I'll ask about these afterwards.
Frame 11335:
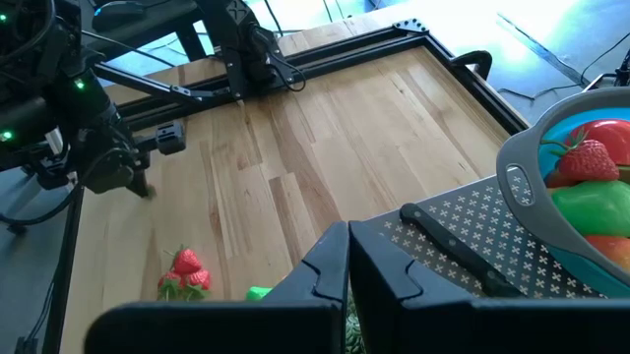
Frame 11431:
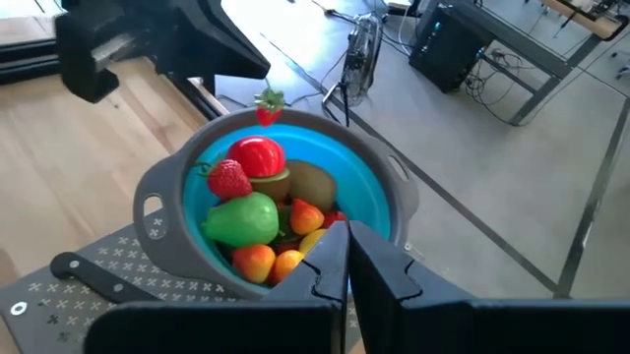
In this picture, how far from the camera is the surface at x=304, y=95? 83.5 inches
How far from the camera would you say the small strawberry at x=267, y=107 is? 11.1 inches
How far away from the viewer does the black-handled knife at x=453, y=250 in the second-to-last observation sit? 11.0 inches
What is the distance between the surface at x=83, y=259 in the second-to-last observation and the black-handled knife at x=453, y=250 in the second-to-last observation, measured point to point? 20.4 inches
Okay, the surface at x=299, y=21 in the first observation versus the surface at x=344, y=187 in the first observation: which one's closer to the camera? The surface at x=344, y=187 in the first observation
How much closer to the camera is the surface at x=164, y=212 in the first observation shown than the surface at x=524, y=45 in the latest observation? 76.0 inches
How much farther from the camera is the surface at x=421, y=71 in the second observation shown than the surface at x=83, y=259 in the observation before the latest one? 91.6 inches
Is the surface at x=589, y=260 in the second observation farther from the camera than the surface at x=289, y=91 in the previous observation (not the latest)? Yep
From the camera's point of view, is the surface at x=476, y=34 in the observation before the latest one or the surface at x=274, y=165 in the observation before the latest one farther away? The surface at x=476, y=34 in the observation before the latest one
